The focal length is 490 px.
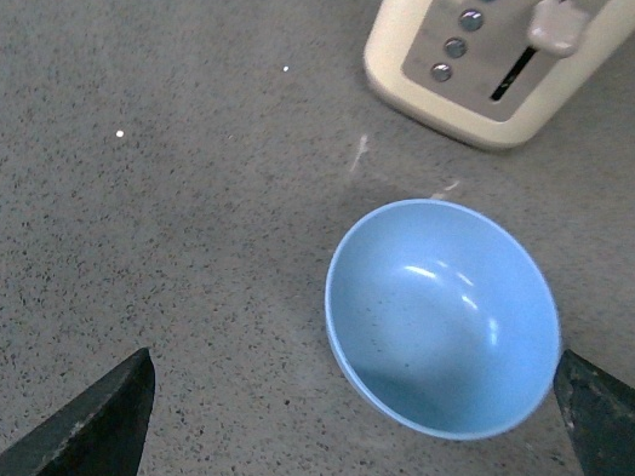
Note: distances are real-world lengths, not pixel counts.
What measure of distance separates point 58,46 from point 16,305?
0.626 ft

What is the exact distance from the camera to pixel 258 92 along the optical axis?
1.168 feet

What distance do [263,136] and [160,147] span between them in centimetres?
7.0

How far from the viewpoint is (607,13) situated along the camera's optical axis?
0.260 meters

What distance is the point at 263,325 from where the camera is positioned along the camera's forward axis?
0.912ft

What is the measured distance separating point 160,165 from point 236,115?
0.219ft

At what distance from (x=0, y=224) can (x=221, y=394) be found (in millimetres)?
161

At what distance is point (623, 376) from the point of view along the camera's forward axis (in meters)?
0.312

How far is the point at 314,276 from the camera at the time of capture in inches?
11.76

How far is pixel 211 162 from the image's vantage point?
321mm

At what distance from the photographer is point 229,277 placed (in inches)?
11.28

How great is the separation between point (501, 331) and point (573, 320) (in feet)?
0.245

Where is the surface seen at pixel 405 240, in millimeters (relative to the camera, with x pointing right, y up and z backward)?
(53, -2, -293)

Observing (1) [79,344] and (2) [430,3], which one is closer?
(1) [79,344]

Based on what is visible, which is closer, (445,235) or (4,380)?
(4,380)

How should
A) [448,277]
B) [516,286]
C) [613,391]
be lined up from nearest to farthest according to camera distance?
[613,391] < [516,286] < [448,277]

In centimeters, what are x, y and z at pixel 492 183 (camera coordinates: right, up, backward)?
(13.0, 4.0, -36.3)

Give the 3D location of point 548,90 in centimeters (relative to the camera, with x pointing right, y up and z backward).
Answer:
(14.6, 9.3, -31.3)

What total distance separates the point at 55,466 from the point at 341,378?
22.1 cm

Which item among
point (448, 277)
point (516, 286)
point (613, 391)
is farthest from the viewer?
point (448, 277)

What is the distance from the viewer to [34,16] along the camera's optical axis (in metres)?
0.346

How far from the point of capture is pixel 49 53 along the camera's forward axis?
0.334m
